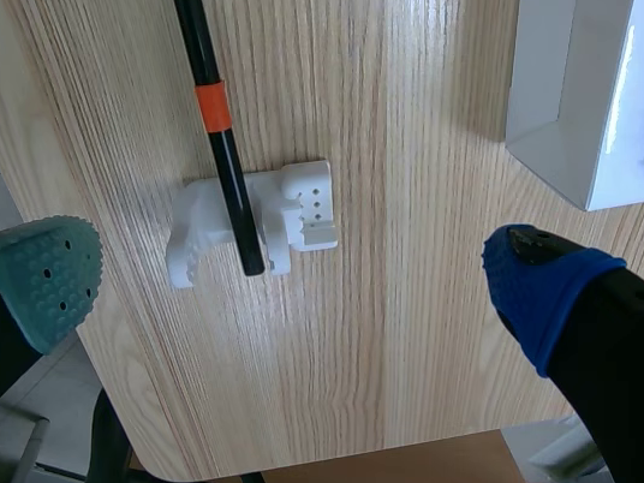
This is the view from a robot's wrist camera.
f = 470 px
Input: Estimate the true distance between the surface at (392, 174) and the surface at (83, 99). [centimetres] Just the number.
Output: 16.3
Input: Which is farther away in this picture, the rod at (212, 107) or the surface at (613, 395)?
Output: rod at (212, 107)
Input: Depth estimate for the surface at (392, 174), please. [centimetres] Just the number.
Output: 26.7
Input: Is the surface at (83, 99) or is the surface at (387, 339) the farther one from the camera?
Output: surface at (387, 339)
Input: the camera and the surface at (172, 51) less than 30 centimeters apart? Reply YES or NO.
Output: YES
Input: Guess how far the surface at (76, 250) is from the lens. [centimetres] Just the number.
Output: 10.2
